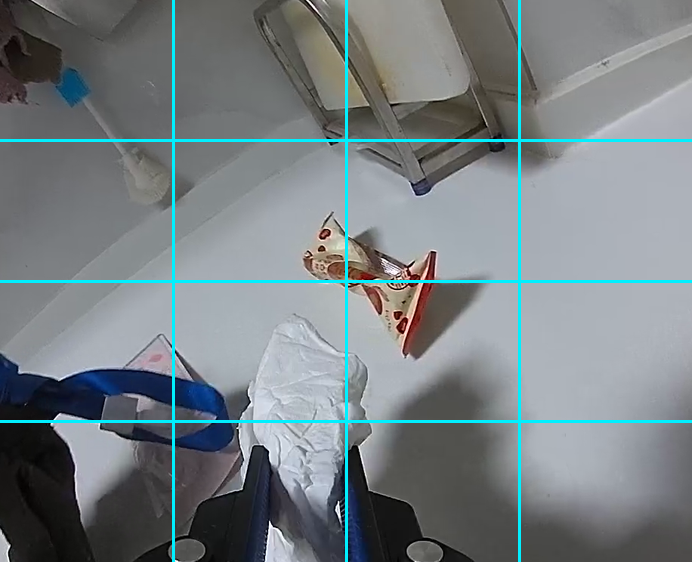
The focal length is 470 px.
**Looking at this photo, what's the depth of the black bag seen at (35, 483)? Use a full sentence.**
The estimated depth of the black bag seen at (35, 483) from the camera is 5.7 inches.

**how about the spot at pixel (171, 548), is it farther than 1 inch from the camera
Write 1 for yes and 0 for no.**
1

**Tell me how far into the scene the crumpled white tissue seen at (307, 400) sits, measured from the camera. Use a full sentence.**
The crumpled white tissue seen at (307, 400) has a depth from the camera of 4.3 inches.

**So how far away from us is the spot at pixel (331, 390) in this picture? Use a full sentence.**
Looking through the camera, the spot at pixel (331, 390) is about 4.4 inches away.

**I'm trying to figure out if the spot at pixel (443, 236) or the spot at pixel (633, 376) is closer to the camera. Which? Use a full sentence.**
Weighing the spot at pixel (443, 236) against the spot at pixel (633, 376) for camera distance, the nearer is the spot at pixel (633, 376).

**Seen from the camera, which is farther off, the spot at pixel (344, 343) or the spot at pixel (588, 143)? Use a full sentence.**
Between the spot at pixel (344, 343) and the spot at pixel (588, 143), the greater distance from the camera belongs to the spot at pixel (588, 143).

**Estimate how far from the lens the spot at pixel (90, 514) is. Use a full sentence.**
The spot at pixel (90, 514) sits 8.7 inches from the camera.

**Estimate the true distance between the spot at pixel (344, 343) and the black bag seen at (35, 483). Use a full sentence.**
As the crow flies, the spot at pixel (344, 343) to the black bag seen at (35, 483) is 6.4 inches.

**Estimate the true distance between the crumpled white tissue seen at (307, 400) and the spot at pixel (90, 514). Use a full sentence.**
The actual distance between the crumpled white tissue seen at (307, 400) and the spot at pixel (90, 514) is close to 8.2 inches.

